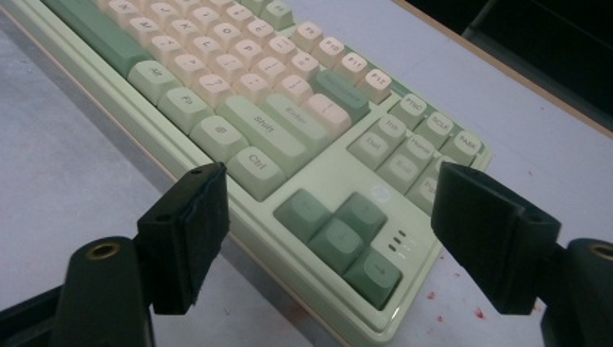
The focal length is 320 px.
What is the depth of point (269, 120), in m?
0.155
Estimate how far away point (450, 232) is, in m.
0.091
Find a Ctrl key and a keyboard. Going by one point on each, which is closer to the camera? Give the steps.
Ctrl key: at (253, 169), depth ≈ 13.6 cm
Keyboard: at (221, 78), depth ≈ 16.3 cm
Depths: 13.6 < 16.3
Closer to the camera: Ctrl key
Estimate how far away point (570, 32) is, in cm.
122.3
